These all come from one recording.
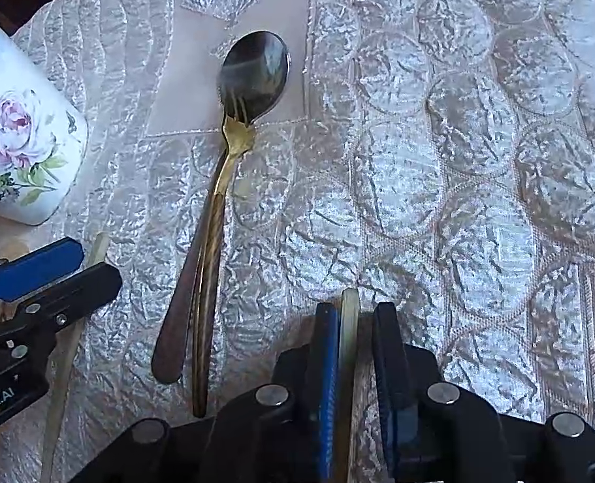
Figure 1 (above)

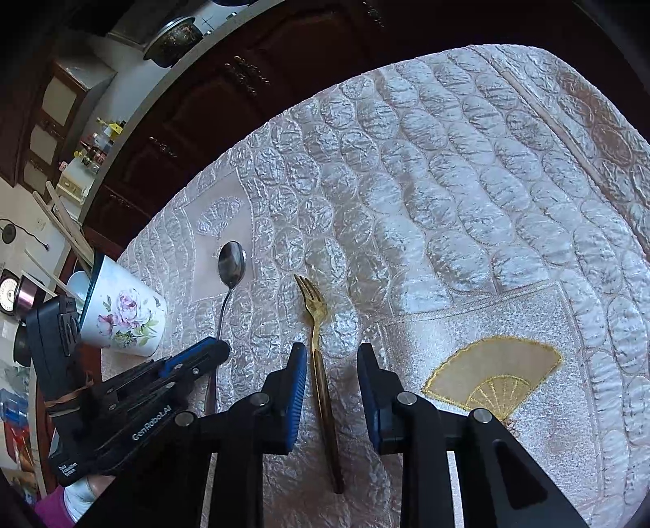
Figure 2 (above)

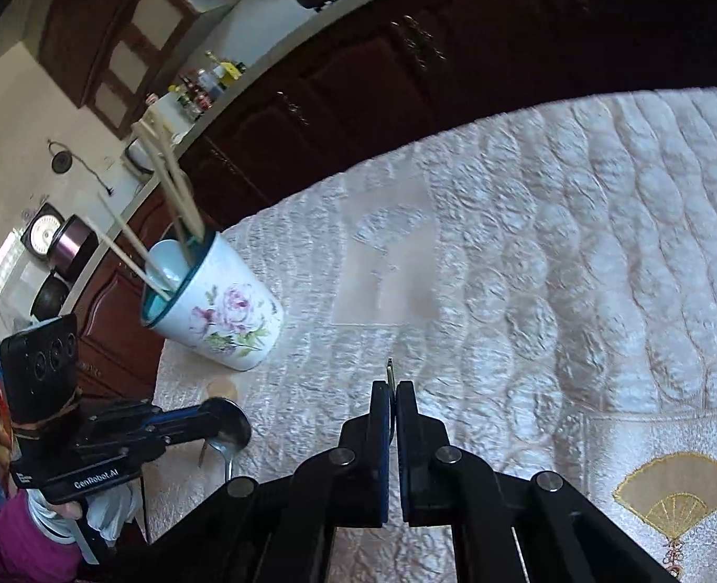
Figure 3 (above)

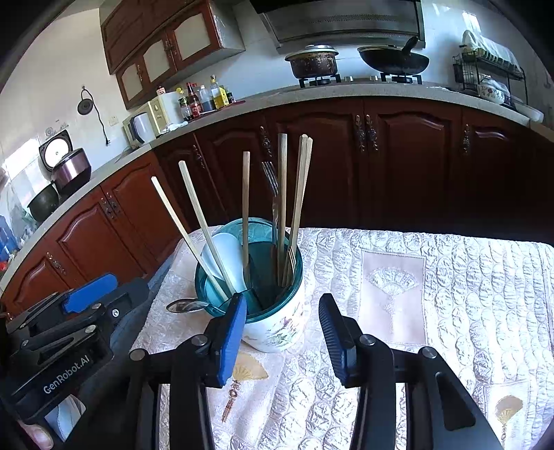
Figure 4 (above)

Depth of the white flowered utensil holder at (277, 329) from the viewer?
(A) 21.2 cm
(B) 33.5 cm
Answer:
(A) 21.2 cm
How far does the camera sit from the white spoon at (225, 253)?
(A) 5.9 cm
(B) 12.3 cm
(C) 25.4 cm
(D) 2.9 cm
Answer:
(C) 25.4 cm
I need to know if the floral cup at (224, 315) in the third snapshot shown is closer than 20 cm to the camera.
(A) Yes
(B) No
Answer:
(B) No
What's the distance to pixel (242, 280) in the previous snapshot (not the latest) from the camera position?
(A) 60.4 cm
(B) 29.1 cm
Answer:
(B) 29.1 cm
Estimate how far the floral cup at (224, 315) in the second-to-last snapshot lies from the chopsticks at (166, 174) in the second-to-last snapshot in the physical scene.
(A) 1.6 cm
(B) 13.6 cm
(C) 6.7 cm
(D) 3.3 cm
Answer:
(B) 13.6 cm
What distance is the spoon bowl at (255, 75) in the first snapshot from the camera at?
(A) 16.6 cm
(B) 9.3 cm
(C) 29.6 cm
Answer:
(A) 16.6 cm
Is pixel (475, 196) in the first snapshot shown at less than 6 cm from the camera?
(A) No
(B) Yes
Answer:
(A) No
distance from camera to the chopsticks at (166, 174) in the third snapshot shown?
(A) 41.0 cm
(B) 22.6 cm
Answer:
(B) 22.6 cm
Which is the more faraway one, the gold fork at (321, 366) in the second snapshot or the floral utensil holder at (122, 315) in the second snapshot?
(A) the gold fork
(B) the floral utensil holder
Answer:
(B) the floral utensil holder
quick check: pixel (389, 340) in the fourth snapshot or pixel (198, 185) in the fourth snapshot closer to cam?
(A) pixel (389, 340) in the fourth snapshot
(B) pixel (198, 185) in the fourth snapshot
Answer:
(A) pixel (389, 340) in the fourth snapshot
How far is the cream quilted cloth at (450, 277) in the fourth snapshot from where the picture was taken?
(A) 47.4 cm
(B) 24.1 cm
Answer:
(B) 24.1 cm
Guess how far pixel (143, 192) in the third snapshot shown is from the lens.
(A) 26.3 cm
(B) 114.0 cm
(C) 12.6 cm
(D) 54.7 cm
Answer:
(B) 114.0 cm
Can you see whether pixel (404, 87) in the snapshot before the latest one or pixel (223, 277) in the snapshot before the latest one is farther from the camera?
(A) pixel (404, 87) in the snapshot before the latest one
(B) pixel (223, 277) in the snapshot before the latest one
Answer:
(A) pixel (404, 87) in the snapshot before the latest one
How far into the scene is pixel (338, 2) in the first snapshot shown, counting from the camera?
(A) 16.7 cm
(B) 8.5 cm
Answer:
(A) 16.7 cm
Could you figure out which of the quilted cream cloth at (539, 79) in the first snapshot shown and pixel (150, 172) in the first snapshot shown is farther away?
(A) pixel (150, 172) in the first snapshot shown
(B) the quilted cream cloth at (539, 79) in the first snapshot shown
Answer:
(A) pixel (150, 172) in the first snapshot shown
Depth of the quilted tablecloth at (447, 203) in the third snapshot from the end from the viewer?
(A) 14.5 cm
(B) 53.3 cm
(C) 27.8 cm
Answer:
(A) 14.5 cm
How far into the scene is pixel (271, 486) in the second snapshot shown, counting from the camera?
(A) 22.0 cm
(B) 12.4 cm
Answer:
(B) 12.4 cm
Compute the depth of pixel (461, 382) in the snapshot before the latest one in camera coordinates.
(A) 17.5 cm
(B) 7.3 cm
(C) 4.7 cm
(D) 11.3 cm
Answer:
(A) 17.5 cm
